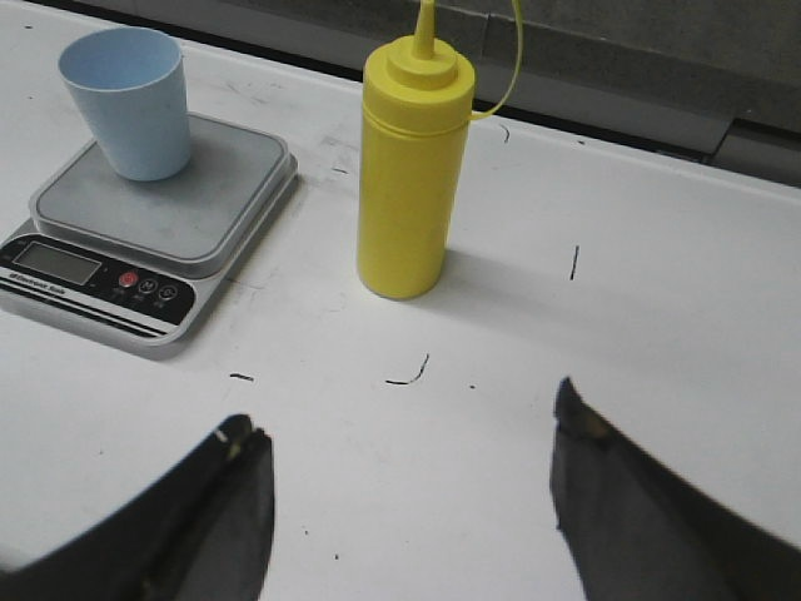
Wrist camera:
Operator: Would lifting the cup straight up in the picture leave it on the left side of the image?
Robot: Yes
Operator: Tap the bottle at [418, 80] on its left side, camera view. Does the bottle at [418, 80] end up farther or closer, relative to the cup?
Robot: Farther
